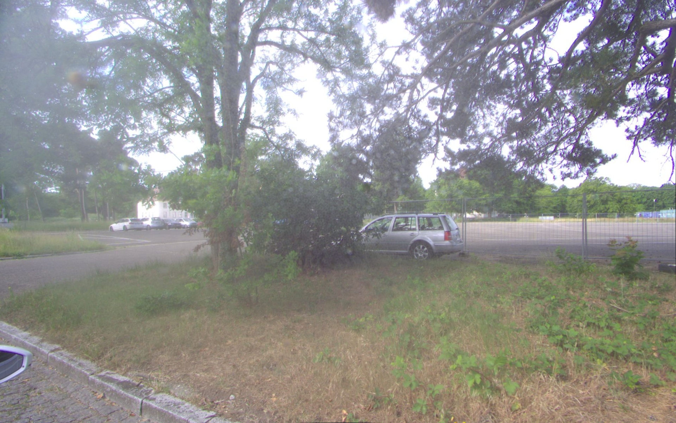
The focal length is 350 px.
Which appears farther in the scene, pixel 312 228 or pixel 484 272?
pixel 312 228

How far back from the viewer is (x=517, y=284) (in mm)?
5715

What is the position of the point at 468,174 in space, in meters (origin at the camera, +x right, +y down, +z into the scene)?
(4.71, -1.52, 12.52)

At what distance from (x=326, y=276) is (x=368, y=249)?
1.72 metres

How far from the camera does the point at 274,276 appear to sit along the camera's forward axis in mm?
7540

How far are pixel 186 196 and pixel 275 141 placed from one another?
23.8ft

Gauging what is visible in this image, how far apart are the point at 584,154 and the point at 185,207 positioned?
1100 centimetres

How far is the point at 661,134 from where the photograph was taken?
966cm

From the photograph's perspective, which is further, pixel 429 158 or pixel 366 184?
pixel 366 184

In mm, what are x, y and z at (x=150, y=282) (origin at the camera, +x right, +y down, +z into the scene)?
(-3679, 1225, 6786)

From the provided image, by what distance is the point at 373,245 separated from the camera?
916 cm

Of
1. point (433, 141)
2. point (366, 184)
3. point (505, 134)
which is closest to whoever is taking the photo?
point (433, 141)

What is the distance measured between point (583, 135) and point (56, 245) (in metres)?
20.5

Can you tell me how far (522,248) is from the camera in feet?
49.0

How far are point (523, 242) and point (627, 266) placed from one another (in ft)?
41.0

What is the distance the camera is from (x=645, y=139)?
10105 mm

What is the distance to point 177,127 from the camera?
199 inches

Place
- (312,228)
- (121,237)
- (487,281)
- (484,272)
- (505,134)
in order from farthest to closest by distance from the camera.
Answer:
1. (121,237)
2. (505,134)
3. (312,228)
4. (484,272)
5. (487,281)

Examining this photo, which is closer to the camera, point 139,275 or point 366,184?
point 139,275

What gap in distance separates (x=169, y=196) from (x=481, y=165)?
1205 cm

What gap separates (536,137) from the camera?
10911 millimetres

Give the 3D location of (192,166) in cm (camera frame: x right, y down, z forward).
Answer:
(-194, -66, 457)

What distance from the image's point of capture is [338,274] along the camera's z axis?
7.84 metres
